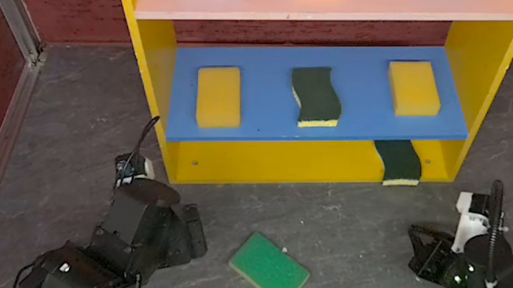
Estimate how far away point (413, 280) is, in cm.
91.5
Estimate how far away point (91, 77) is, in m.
1.20
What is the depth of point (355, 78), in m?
0.97
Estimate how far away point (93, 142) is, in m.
1.09
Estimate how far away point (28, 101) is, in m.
1.17
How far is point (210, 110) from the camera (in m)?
0.92
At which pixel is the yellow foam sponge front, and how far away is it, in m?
(415, 92), 0.938 m
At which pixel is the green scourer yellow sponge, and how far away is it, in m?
(268, 266), 0.908 m
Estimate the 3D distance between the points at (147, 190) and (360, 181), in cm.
49.2
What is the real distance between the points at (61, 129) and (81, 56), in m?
0.20
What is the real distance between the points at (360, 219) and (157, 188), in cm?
46.8
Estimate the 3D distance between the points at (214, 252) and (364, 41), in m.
0.58
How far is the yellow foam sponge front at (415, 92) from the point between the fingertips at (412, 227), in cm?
21.8
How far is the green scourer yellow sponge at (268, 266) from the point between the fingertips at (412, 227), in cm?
23.8
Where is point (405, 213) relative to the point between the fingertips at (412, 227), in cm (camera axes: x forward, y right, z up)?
8.8, 0.8, 0.5
